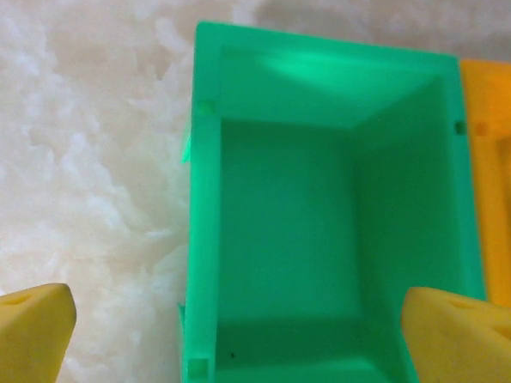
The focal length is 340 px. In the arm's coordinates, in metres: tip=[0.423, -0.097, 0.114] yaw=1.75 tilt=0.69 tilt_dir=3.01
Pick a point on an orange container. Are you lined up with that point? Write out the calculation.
Orange container: at (489, 82)
Going straight down, the gripper lands at: (222, 293)
Error right in the picture ≈ 0.128 m
Error up in the picture ≈ 0.093 m
Picture right, in the arm's axes = (cos(yaw), sin(yaw)) = (cos(1.75), sin(1.75)) = (-0.178, 0.984)
Picture up, in the arm's axes = (-sin(yaw), cos(yaw)) = (-0.984, -0.178)
Move = error right × picture right + error up × picture up = 0.128 × (-0.178, 0.984) + 0.093 × (-0.984, -0.178) = (-0.114, 0.109) m
New position = tip + move = (0.423, -0.097) + (-0.114, 0.109) = (0.309, 0.012) m
Length of the move = √((-0.114)² + 0.109²) = 0.158 m
Lined up (within 0.02 m)? 0.158 ≥ 0.02, so no
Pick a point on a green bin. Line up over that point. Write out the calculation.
Green bin: at (329, 153)
Going straight down, the gripper lands at: (222, 293)
Error right in the picture ≈ 0.084 m
Error up in the picture ≈ 0.075 m
Picture right, in the arm's axes = (cos(yaw), sin(yaw)) = (cos(1.75), sin(1.75)) = (-0.178, 0.984)
Picture up, in the arm's axes = (-sin(yaw), cos(yaw)) = (-0.984, -0.178)
Move = error right × picture right + error up × picture up = 0.084 × (-0.178, 0.984) + 0.075 × (-0.984, -0.178) = (-0.089, 0.069) m
New position = tip + move = (0.423, -0.097) + (-0.089, 0.069) = (0.334, -0.028) m
Length of the move = √((-0.089)² + 0.069²) = 0.113 m
Lined up to begin with (within 0.02 m)? 0.113 ≥ 0.02, so no
